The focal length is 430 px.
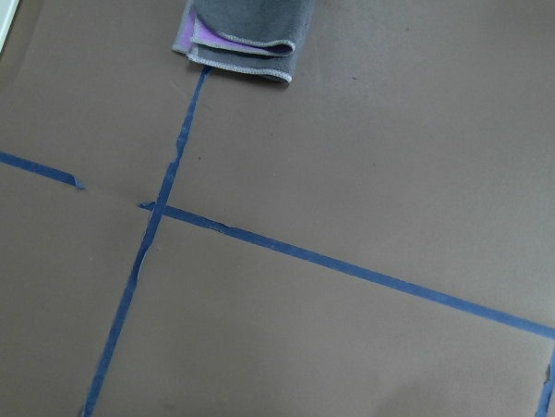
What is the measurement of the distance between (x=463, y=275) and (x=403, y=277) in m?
0.057

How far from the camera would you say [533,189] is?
0.415m

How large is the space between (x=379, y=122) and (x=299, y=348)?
22.9cm

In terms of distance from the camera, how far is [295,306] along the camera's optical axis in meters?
0.403

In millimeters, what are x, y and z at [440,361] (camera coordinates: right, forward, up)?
(153, 402, -144)

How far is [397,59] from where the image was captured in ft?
1.386

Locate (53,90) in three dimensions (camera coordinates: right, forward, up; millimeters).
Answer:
(-219, 413, 115)

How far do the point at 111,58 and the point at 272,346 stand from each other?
31.9cm

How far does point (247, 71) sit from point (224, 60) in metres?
0.026

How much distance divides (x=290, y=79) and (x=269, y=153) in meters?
0.073

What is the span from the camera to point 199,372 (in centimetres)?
39.7

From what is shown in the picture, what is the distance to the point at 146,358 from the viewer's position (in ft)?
1.303

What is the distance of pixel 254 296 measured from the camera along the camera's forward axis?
1.323 feet

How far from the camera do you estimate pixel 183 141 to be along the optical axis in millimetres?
412

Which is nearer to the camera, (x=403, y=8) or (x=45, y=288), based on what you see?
(x=45, y=288)

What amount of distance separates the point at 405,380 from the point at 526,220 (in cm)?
19.2

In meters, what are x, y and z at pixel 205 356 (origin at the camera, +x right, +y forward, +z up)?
(-0.067, 0.398, -0.138)

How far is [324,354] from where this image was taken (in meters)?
0.401

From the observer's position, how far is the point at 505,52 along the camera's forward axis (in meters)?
0.425
